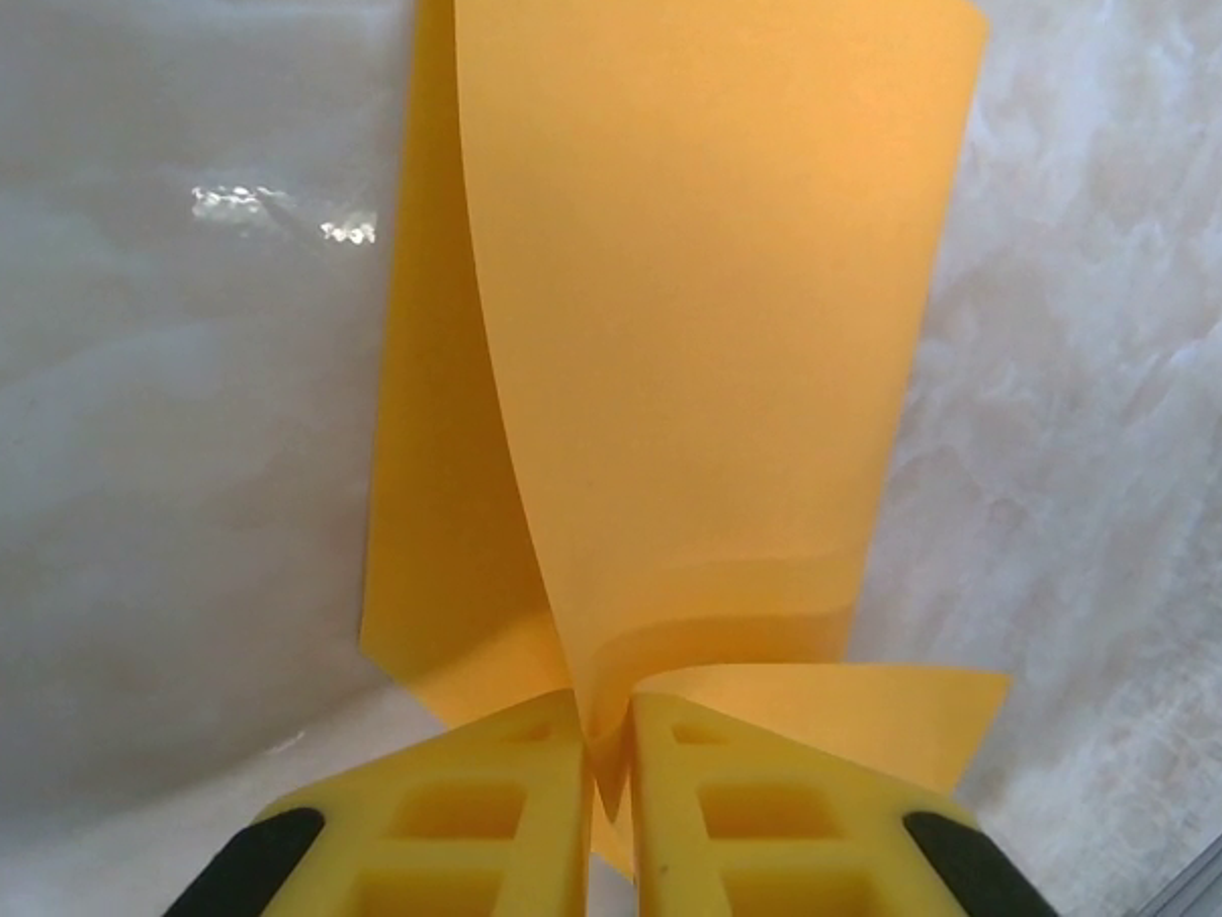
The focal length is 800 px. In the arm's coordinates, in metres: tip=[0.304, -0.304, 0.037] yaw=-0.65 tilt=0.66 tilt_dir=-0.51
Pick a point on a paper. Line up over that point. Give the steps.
Paper: pixel (682, 156)
Spot straight below the gripper: (529, 649)
Error right in the picture ≈ 0.026 m
Error up in the picture ≈ 0.063 m
Picture right, in the arm's axes = (cos(yaw), sin(yaw)) = (cos(-0.65), sin(-0.65)) = (0.796, -0.605)
Picture up, in the arm's axes = (-sin(yaw), cos(yaw)) = (0.605, 0.796)
Move = error right * picture right + error up * picture up = 0.026 * (0.796, -0.605) + 0.063 * (0.605, 0.796) = (0.059, 0.034) m
Goal = tip + move = (0.304, -0.304) + (0.059, 0.034) = (0.363, -0.270) m
Length of the move = sqrt(0.059^2 + 0.034^2) = 0.068 m
Lined up to begin with (within 0.02 m)? 0.068 >= 0.02, so no
